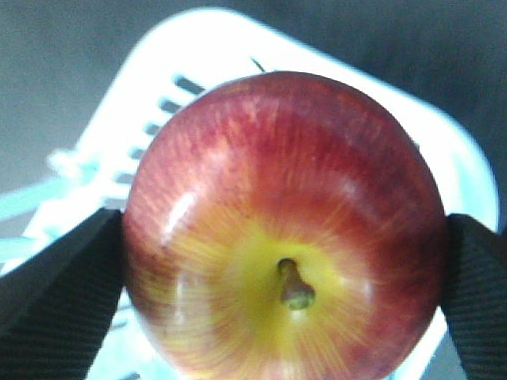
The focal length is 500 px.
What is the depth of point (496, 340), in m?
0.069
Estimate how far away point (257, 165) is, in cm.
9.8
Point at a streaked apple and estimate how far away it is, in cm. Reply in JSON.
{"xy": [285, 227], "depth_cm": 9.9}
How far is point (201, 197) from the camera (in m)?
0.098
